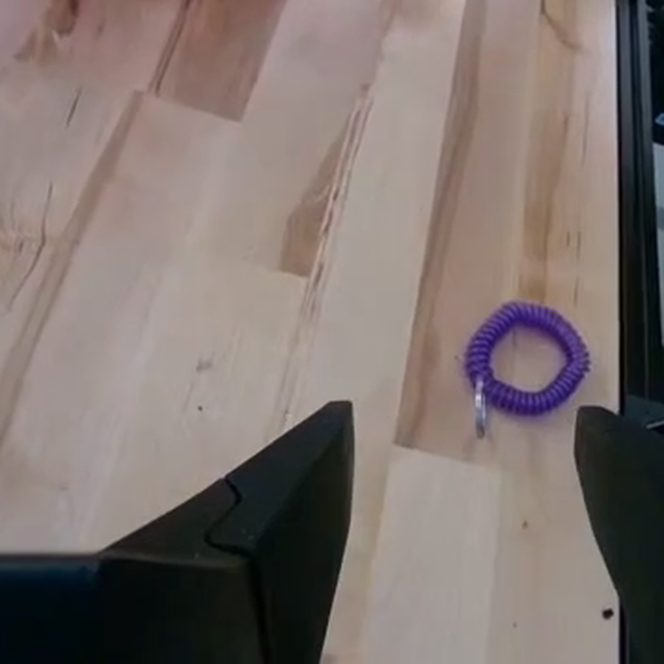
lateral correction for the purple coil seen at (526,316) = Right
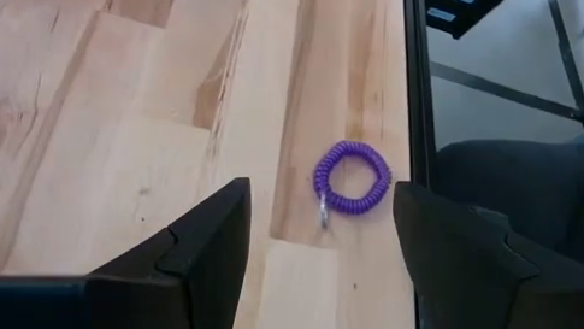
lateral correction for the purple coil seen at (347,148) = Right
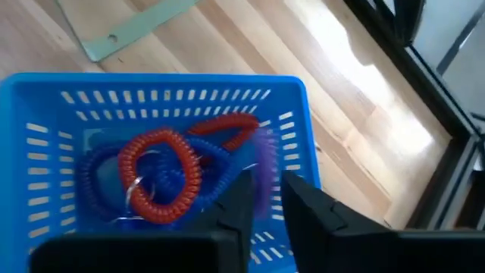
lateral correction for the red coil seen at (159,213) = Left
